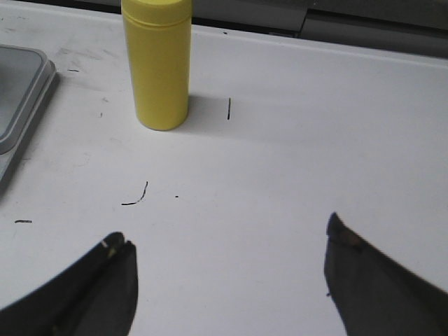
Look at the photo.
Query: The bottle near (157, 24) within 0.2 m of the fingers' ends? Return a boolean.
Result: False
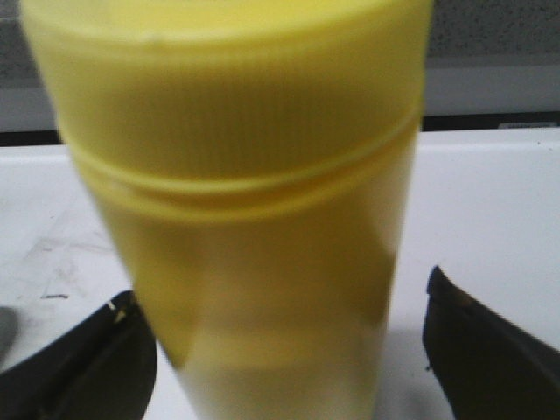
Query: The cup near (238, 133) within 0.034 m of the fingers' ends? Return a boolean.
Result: False
